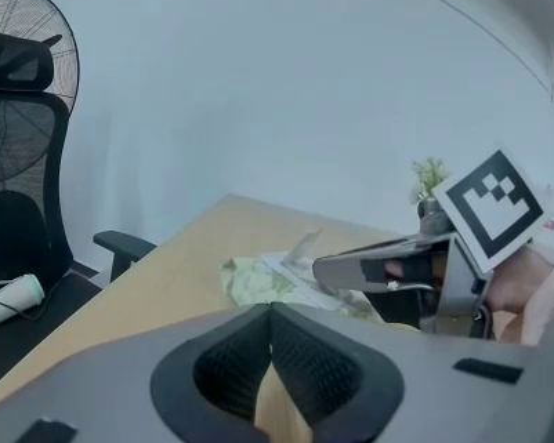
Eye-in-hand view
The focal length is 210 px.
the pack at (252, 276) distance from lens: 22 centimeters
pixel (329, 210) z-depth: 90 centimeters
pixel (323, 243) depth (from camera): 55 centimeters
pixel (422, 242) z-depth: 13 centimeters
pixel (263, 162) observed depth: 84 centimeters
